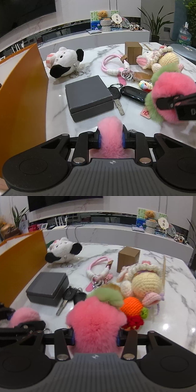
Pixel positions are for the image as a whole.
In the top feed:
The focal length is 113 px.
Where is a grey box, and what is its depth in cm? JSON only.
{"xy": [89, 96], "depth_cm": 18.1}
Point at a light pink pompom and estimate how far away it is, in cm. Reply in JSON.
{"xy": [110, 132], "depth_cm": 11.3}
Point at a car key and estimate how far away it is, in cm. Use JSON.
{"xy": [134, 93], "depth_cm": 21.2}
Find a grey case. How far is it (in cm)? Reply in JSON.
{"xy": [189, 54], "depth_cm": 44.5}
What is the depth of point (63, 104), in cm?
21.7
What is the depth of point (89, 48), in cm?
124.9
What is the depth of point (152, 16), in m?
1.279
